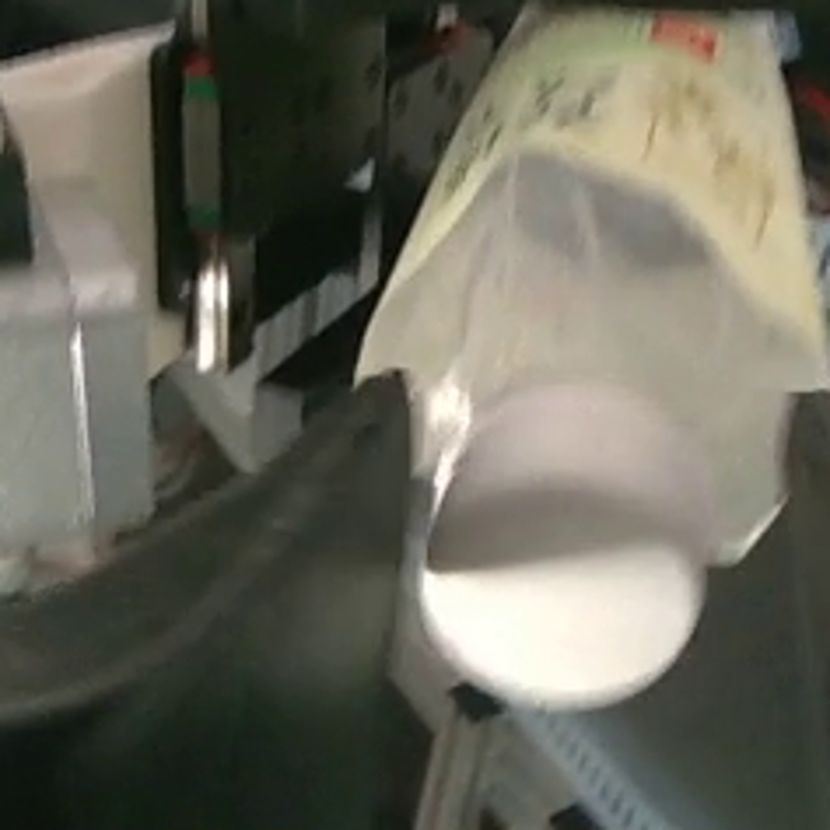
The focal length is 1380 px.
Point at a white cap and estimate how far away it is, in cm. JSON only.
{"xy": [562, 572], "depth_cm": 14.0}
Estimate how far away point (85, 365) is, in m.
0.18
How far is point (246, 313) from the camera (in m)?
0.24
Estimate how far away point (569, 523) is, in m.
0.14
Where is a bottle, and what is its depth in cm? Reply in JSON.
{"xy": [600, 323], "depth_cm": 16.5}
